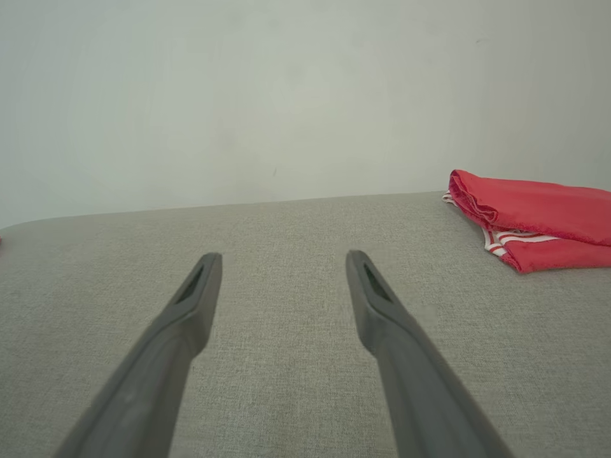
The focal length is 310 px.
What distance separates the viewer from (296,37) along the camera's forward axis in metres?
0.544

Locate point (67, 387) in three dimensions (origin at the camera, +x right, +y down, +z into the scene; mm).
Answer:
(-177, 118, 220)

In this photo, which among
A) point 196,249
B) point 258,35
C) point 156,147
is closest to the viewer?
point 196,249

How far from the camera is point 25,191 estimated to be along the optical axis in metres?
0.732

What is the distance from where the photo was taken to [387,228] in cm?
36.7

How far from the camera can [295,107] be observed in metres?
0.596

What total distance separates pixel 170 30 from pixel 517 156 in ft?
2.267

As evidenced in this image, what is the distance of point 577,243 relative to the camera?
288 millimetres

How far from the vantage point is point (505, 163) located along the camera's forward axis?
0.610m

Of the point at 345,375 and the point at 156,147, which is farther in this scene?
the point at 156,147

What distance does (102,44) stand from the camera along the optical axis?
1.874ft

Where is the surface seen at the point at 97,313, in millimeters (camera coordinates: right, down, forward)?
(-192, 78, 278)

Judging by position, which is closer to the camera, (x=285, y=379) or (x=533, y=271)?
(x=285, y=379)

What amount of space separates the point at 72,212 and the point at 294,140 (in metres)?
0.587

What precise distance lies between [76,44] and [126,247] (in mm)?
486

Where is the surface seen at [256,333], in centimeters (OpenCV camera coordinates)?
(-3.9, 8.2, 24.3)

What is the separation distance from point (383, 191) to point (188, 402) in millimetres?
549

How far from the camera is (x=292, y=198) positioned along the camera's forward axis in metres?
0.681

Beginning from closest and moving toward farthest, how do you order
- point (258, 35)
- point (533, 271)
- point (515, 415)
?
point (515, 415) < point (533, 271) < point (258, 35)

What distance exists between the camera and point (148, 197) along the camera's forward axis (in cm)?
70.9

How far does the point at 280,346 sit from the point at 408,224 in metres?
0.219

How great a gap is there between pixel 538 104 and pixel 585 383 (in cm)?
54.5

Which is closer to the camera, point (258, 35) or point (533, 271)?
point (533, 271)
